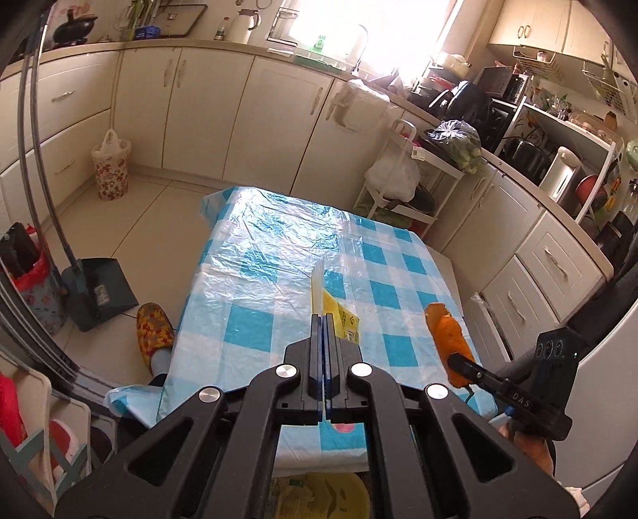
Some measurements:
Prompt: I'd like the distance from the camera to the spot at column 463, row 202. Round it. Spell it out.
Response: one hundred centimetres

Prompt: For my depth test, please say which of the spot at column 356, row 233 and the spot at column 391, row 321 is the farther object.
Response: the spot at column 356, row 233

Prompt: From the camera, how far is the spot at column 382, row 252? Round it. Spell it out.
Response: fifty-one centimetres

Prompt: Give an estimate of the distance between the spot at column 382, row 252 and the spot at column 391, row 321. Round it. Spell it out.
Response: nineteen centimetres

Prompt: Could you estimate how far the spot at column 437, row 210 is from the camera? Round it. Spell it out.
Response: one hundred nine centimetres

Prompt: Quick one: depth of the spot at column 349, row 146? Round it. Spell it out.
Response: one hundred seven centimetres

Prompt: i need the depth for the spot at column 244, row 262
Round it. Spell it out.
Response: thirty-five centimetres

Prompt: Please estimate how far the spot at column 349, row 146 lies from the spot at column 244, row 262. Round it. Spell it out.
Response: ninety-four centimetres

